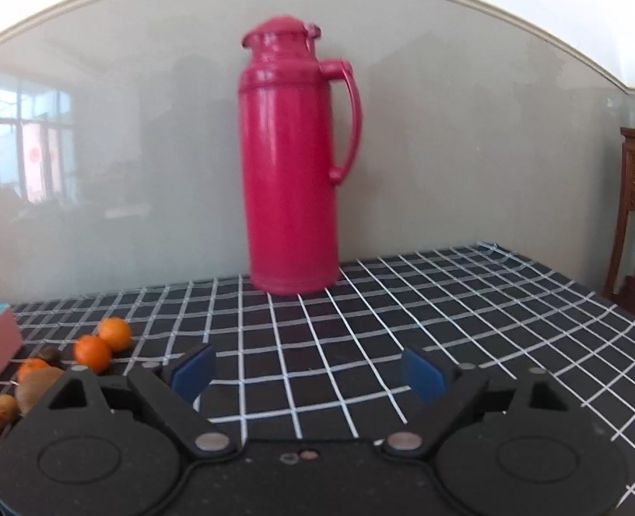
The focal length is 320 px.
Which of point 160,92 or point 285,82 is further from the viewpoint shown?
point 160,92

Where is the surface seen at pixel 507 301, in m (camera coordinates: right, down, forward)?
(0.253, 0.055, 0.378)

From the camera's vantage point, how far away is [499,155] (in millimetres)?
599

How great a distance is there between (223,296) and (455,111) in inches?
21.15

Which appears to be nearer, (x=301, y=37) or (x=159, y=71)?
(x=301, y=37)

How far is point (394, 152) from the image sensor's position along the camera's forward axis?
546 millimetres

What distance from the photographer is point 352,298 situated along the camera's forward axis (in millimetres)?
417

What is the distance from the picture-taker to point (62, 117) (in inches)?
15.33

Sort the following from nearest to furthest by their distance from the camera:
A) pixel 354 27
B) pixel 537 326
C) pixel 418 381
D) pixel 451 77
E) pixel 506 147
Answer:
pixel 418 381 → pixel 537 326 → pixel 354 27 → pixel 451 77 → pixel 506 147

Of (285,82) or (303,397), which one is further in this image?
(285,82)

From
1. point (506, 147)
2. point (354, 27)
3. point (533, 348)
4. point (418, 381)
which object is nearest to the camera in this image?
point (418, 381)

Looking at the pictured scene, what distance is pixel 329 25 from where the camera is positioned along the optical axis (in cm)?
45.4

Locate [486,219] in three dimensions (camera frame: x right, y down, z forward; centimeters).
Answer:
(36.2, -8.6, 62.9)

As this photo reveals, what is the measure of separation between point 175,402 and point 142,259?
0.503m

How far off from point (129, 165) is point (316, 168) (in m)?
0.307

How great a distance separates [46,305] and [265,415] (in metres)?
0.459

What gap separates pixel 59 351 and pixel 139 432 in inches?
14.53

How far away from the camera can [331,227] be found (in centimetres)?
44.7

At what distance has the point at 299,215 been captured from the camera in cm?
42.0

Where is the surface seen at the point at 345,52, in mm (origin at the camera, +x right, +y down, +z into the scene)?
(50, -351, 476)

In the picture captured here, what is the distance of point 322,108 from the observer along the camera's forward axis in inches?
15.41

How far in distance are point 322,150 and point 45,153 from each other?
0.479 metres

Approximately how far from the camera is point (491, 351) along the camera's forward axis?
11.17 inches
